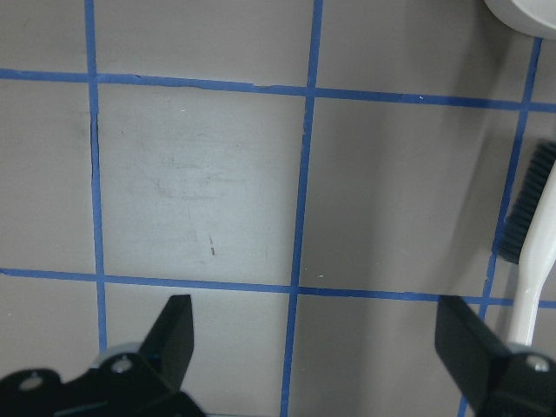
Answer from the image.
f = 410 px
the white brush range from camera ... 43 cm
